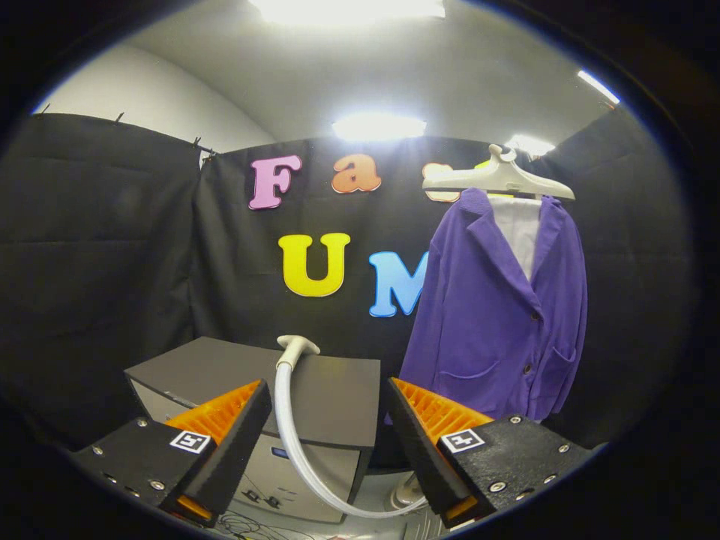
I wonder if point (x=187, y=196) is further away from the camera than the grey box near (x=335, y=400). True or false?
True.

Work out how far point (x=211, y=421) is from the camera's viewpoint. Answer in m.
0.078 m.

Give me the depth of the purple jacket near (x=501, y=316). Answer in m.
0.401 m.

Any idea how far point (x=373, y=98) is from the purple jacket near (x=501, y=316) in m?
2.604 m.

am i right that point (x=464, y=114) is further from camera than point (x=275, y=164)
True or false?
True.

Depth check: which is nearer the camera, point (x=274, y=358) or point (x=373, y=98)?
Point (x=274, y=358).

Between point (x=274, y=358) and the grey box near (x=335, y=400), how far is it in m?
0.216 m.

